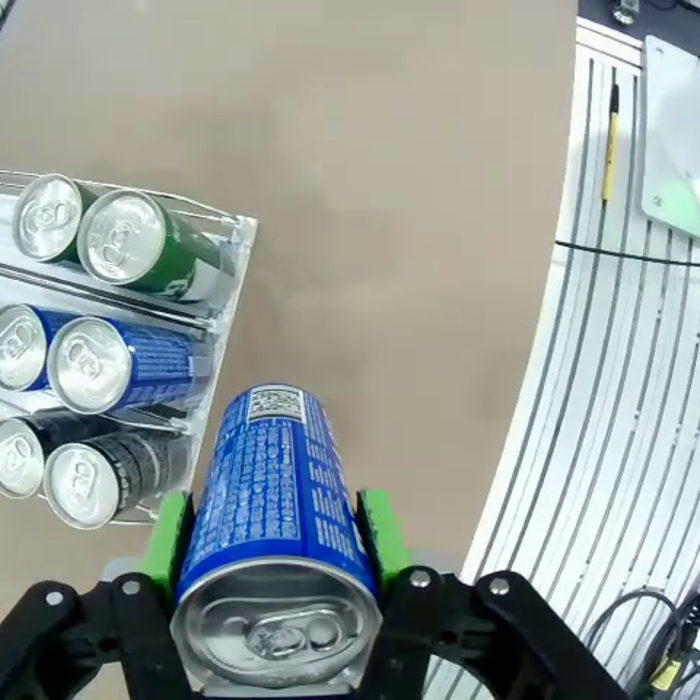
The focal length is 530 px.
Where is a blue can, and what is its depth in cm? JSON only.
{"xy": [277, 611], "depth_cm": 10.3}
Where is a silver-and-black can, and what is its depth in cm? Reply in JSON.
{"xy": [18, 445], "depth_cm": 30.2}
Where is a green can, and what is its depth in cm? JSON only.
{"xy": [137, 247], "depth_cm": 26.9}
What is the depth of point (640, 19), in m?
1.096
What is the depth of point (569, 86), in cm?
35.2
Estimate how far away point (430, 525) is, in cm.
37.3
